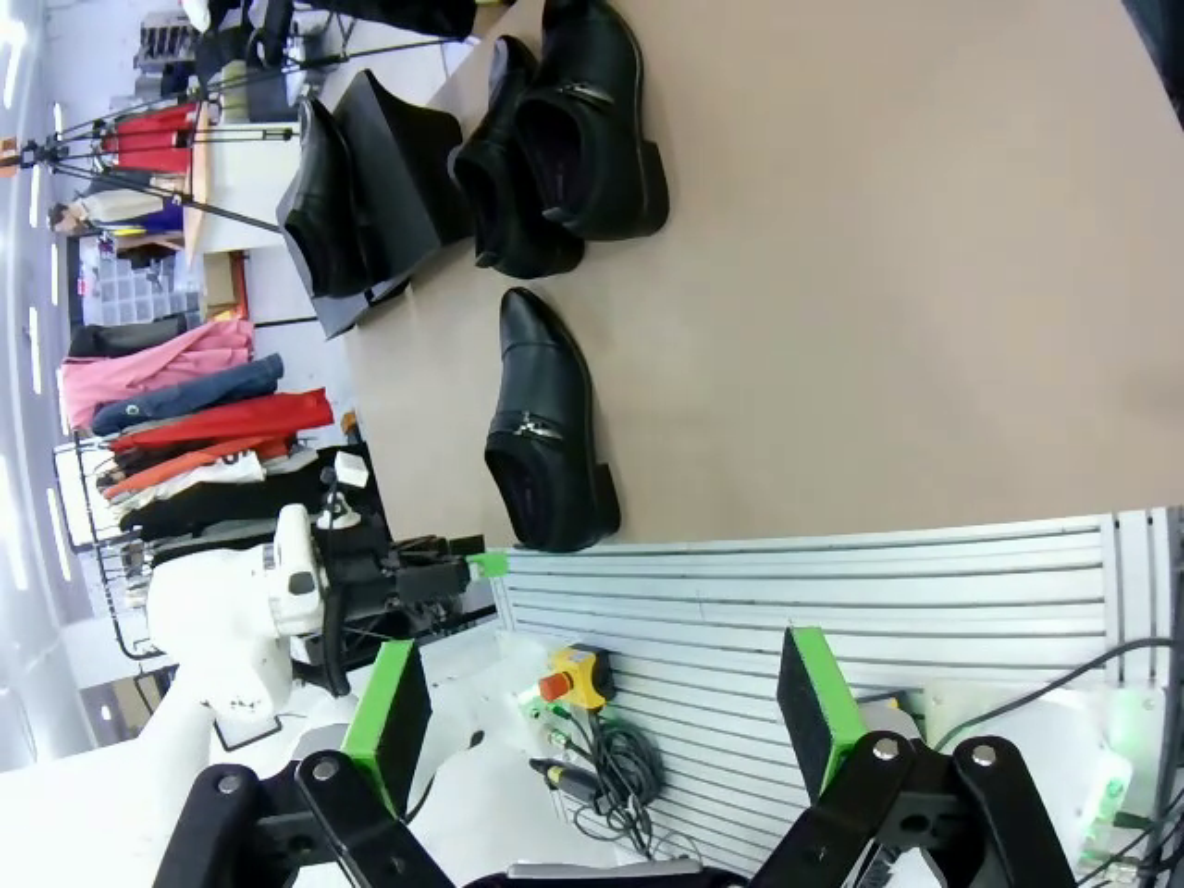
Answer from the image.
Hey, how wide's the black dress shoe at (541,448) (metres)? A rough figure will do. 0.10 metres.
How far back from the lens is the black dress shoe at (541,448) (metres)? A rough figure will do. 0.63 metres.
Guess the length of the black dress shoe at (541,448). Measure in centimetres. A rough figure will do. 27 centimetres.
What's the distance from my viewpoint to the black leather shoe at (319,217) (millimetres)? 732 millimetres.
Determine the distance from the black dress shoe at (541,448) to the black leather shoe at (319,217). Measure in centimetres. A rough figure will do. 41 centimetres.
